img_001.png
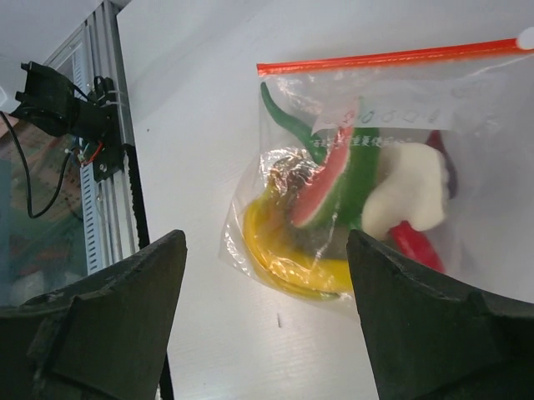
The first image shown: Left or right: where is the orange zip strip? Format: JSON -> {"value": "right"}
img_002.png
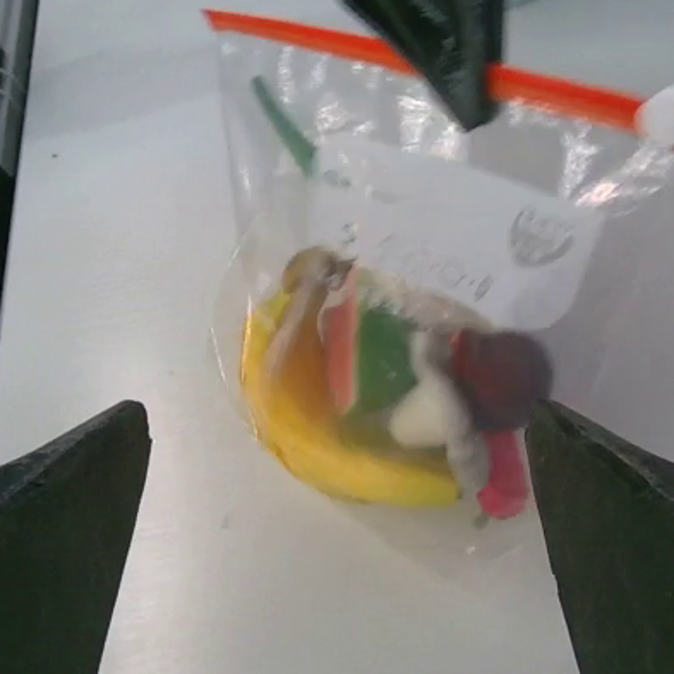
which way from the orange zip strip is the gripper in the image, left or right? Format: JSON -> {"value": "left"}
